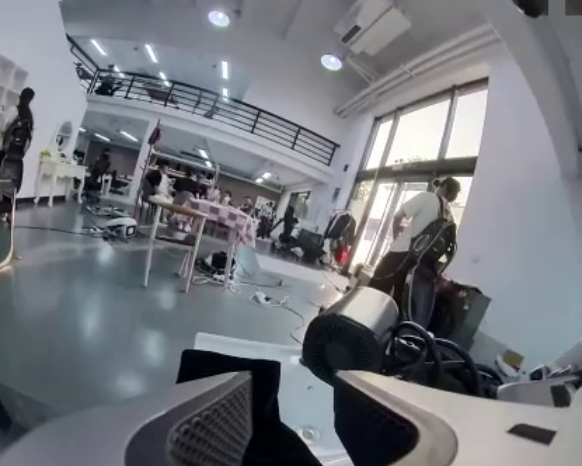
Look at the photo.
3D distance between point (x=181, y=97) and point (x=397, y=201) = 6.14 meters
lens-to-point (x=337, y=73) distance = 5.43 meters
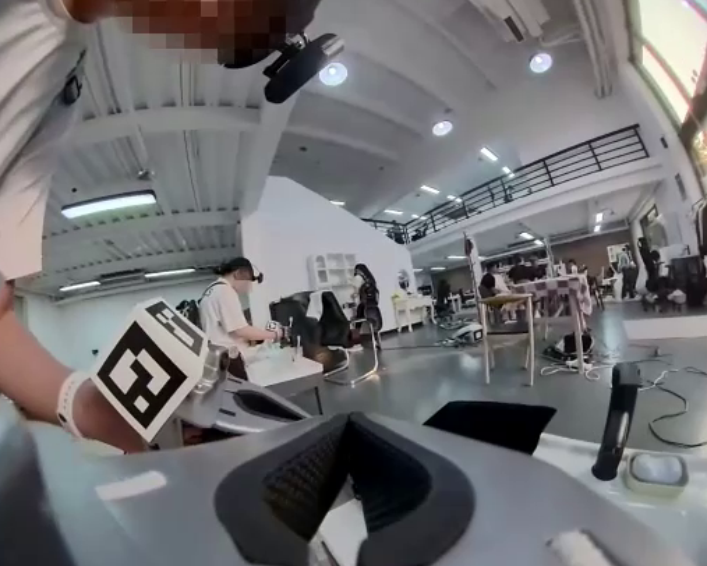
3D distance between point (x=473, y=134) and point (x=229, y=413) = 6.98 meters
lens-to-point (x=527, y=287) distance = 1.39 meters
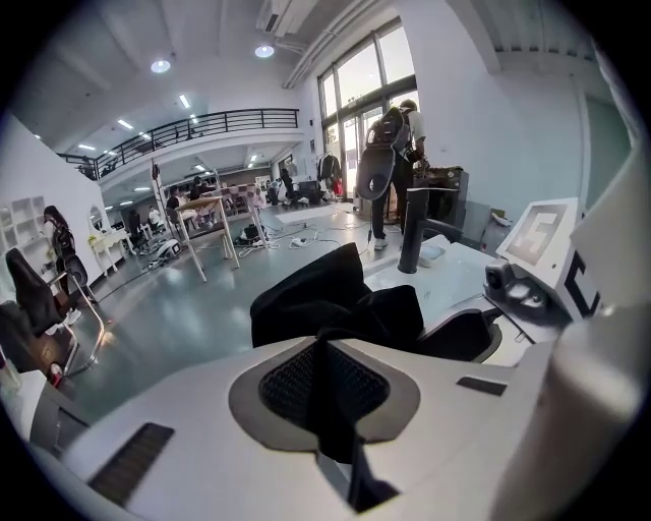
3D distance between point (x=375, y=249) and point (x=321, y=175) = 3.45 meters
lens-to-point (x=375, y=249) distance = 1.60 meters
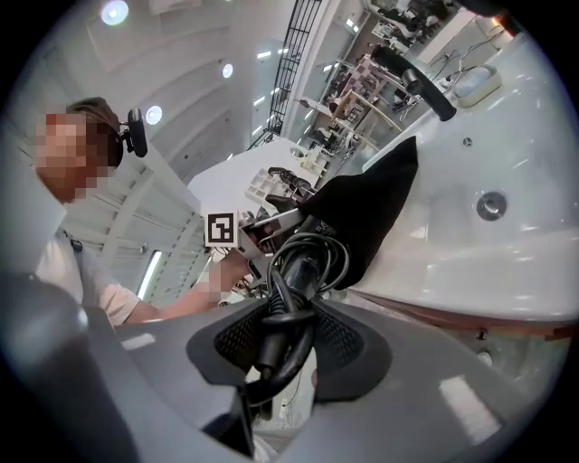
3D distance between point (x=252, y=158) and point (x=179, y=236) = 3.13 meters
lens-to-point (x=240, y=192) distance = 3.58 meters
